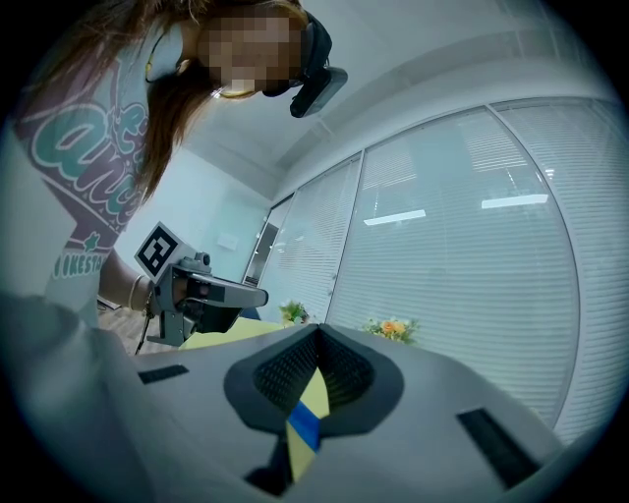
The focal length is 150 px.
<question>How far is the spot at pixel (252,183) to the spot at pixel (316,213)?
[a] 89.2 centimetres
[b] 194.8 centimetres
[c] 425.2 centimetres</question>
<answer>b</answer>
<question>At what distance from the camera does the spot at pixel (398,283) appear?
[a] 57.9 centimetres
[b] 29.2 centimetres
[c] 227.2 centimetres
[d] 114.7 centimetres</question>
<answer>a</answer>
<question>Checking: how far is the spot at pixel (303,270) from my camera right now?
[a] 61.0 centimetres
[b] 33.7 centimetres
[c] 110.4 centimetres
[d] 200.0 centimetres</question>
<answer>c</answer>
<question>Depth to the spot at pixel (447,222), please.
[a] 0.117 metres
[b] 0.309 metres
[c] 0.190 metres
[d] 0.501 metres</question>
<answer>d</answer>
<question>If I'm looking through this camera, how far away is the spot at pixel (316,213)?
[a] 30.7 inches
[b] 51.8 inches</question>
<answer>b</answer>
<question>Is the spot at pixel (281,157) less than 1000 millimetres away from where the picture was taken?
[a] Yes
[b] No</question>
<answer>b</answer>
